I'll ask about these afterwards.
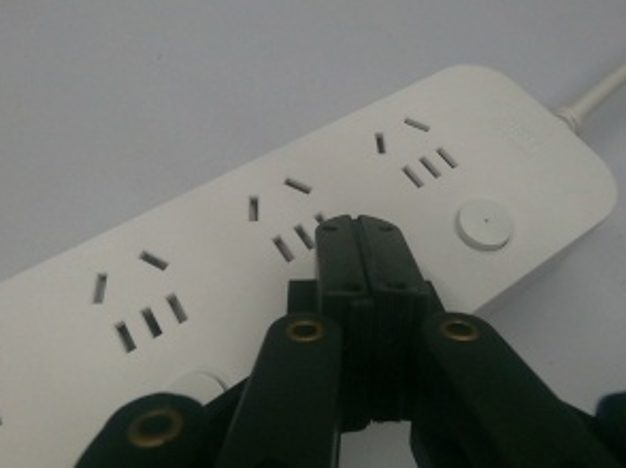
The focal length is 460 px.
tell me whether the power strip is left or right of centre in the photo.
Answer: Left.
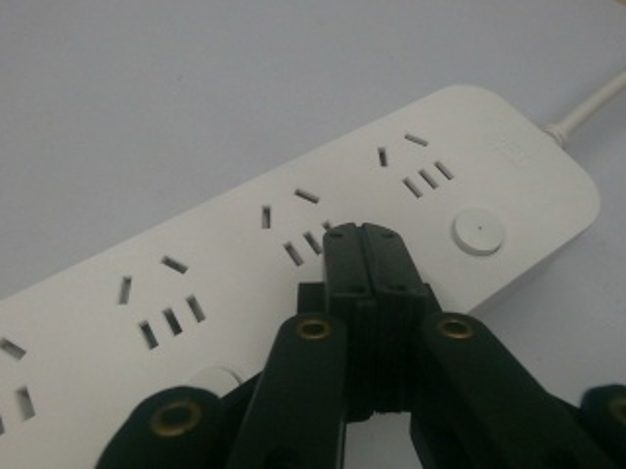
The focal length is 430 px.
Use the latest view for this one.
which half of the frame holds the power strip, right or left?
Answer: Left.
